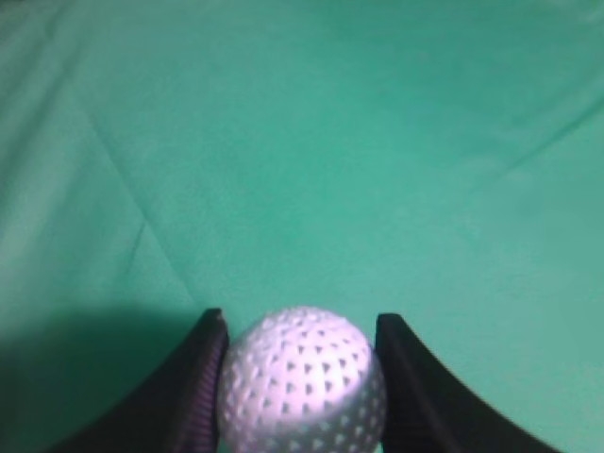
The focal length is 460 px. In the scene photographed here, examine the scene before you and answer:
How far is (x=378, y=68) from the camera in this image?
1.005ft

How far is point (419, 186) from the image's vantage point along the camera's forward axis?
246 mm

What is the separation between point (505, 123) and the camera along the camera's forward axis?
0.267m

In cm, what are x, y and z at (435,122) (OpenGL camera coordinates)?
(7.7, 5.1, -27.2)

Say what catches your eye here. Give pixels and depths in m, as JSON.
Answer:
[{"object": "white dimpled golf ball", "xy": [302, 381], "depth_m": 0.090}, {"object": "green table", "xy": [311, 141], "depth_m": 0.272}]

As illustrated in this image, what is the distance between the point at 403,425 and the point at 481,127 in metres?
0.216

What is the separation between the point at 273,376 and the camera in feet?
0.300

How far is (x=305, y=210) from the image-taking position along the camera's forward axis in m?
0.243

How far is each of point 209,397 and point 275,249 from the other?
0.140 meters

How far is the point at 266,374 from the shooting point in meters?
0.092

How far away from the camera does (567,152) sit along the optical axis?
0.250 metres

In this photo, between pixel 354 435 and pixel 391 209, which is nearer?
pixel 354 435

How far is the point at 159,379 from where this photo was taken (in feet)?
0.273

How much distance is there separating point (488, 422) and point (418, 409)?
1.1cm

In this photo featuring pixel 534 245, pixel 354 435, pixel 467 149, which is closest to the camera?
pixel 354 435

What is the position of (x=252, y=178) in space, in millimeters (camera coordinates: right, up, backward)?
(-29, 17, -259)

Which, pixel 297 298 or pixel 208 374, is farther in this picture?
pixel 297 298

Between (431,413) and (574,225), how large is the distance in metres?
0.188
